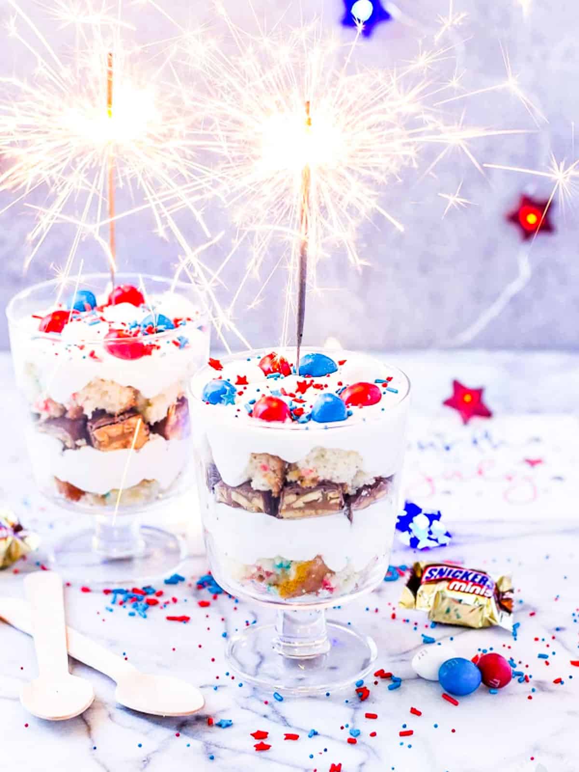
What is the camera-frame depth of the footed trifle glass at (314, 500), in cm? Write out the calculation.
Edge pixels: (305, 348), (303, 695)
True size across the line of sight ≈ 12.0 cm
Size in the image = √((305 - 303)² + (695 - 348)²) = 347 px
Focal length ≈ 1300 px
Depth = focal length · true size / size in the image = 1300 · 12.0 / 347 = 45.0 cm
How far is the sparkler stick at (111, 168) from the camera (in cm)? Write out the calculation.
Edge pixels: (108, 53), (113, 283)
True size across the line of sight ≈ 9.7 cm
Size in the image = √((113 - 108)² + (283 - 53)²) = 230 px
Depth = focal length · true size / size in the image = 1300 · 9.7 / 230 = 54.8 cm
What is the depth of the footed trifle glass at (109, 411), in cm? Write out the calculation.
Edge pixels: (101, 274), (140, 584)
True size across the line of sight ≈ 12.9 cm
Size in the image = √((140 - 101)² + (584 - 274)²) = 312 px
Depth = focal length · true size / size in the image = 1300 · 12.9 / 312 = 53.8 cm
